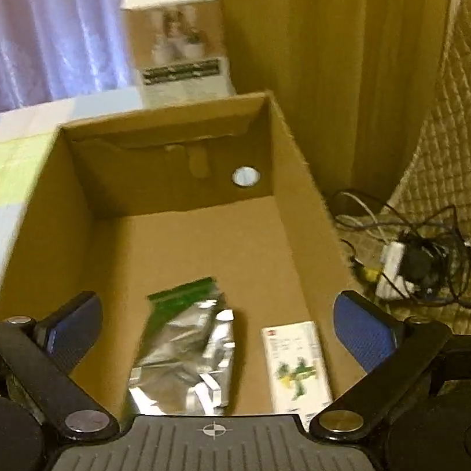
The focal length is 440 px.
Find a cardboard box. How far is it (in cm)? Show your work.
Pixel: (174, 25)
Endpoints: (129, 50), (223, 36)
Size in pixels = √((223 - 129)² + (50 - 36)²) = 95 px
Real size ≈ 12.8 cm
Distance from the camera = focal length × real size / size in pixels = 440 × 12.8 / 95 = 59.3 cm
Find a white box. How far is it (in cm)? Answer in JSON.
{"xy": [300, 389], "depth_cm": 27.9}
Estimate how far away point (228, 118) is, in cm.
41.4
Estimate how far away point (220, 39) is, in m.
0.56
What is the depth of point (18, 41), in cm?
143.4
